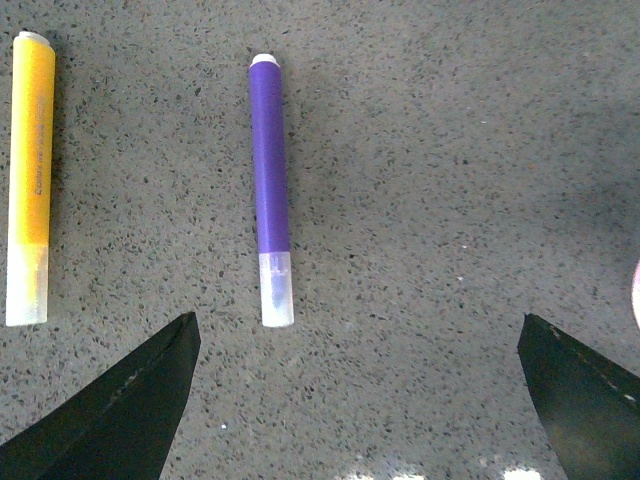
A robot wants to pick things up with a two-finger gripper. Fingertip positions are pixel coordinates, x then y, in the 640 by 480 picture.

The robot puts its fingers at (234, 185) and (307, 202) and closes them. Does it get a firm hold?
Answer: Yes

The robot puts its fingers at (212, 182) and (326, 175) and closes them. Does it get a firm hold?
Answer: Yes

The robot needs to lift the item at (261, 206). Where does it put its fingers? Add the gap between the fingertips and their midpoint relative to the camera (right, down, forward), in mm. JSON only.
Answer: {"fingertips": [[232, 192], [307, 189]], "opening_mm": 37, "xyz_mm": [-25, -27, 199]}

